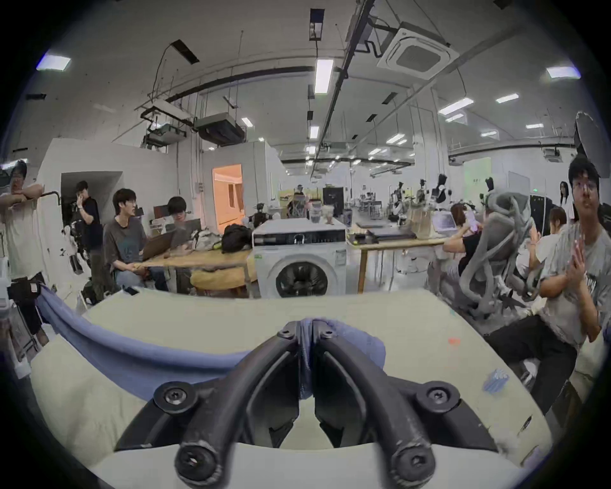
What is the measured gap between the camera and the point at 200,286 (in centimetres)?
129.2

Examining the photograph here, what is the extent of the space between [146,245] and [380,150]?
8.650 m

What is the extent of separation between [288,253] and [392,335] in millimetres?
749

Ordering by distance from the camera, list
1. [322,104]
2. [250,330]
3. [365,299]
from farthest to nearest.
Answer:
[322,104] → [365,299] → [250,330]

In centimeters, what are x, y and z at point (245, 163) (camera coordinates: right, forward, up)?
(-199.7, 539.0, 270.1)

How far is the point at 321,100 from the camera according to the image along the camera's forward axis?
5646mm

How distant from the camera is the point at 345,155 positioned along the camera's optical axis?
7.541m

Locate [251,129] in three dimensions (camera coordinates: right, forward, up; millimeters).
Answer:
(-2398, 6719, 5093)

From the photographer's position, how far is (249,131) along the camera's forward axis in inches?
264.58

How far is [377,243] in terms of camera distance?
111.3 cm

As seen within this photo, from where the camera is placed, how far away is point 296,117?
6802 mm

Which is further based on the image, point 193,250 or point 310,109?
point 310,109

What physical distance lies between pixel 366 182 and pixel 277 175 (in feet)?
12.490

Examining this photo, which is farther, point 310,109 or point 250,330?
point 310,109

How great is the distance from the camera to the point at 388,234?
1145 millimetres

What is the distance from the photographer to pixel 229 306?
0.808 metres

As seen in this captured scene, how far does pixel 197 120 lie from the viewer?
369.3 centimetres

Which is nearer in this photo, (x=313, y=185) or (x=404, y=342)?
(x=404, y=342)

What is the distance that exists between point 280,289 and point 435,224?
4.564ft

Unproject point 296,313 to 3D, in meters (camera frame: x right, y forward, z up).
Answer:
(-0.041, 0.748, -0.298)

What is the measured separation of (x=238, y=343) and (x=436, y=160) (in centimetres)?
674.9

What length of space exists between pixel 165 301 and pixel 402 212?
253.88 inches

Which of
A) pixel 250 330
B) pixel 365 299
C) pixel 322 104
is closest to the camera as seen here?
pixel 250 330
